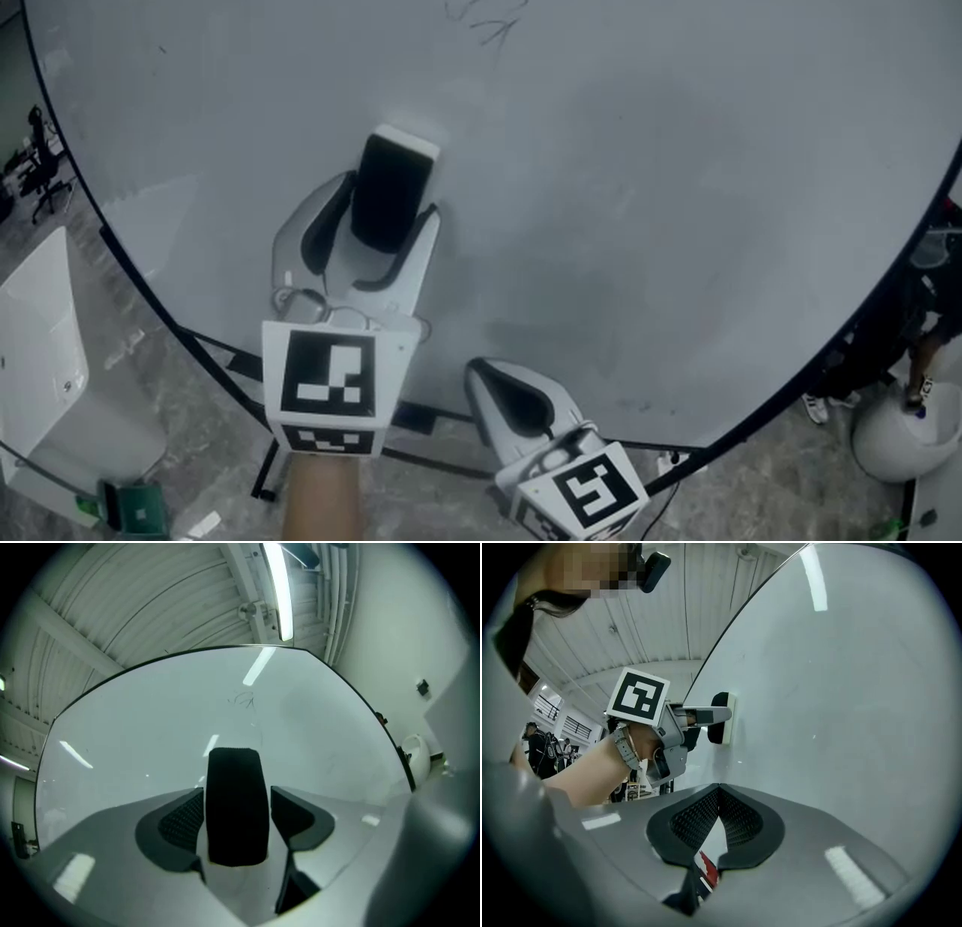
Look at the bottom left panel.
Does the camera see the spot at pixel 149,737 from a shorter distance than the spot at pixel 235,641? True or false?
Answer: true
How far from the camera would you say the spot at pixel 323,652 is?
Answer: 65 in
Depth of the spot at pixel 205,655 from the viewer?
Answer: 9 in
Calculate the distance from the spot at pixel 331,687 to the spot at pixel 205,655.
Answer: 13 in
